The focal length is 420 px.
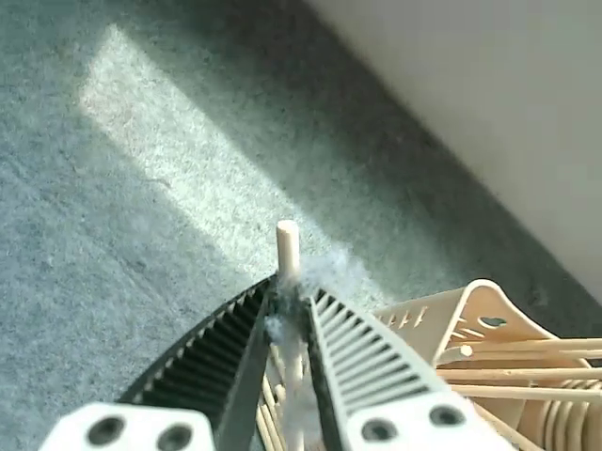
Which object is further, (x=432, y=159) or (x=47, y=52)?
(x=432, y=159)

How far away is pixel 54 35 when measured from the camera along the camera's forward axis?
0.334 meters

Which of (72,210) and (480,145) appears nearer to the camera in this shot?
(72,210)

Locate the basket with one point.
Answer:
[461,311]

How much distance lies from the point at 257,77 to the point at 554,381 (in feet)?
1.075

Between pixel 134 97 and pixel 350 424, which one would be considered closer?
pixel 350 424

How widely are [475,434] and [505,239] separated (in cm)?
42.9

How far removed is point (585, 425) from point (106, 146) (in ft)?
1.132

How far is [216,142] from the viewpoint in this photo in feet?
1.187

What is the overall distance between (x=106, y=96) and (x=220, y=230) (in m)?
0.139

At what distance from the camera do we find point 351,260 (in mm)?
380

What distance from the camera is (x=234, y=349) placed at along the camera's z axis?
0.317 ft

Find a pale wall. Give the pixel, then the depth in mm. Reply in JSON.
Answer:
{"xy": [489, 104], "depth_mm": 394}

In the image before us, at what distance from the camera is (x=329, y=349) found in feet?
0.319

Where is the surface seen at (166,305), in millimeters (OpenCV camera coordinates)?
(-99, 59, 311)

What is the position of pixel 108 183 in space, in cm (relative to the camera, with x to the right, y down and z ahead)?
(-14.5, -3.1, 32.0)

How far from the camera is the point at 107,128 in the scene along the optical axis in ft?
1.086

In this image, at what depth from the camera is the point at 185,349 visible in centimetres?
9.5

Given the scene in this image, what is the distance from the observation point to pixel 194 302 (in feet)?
1.048
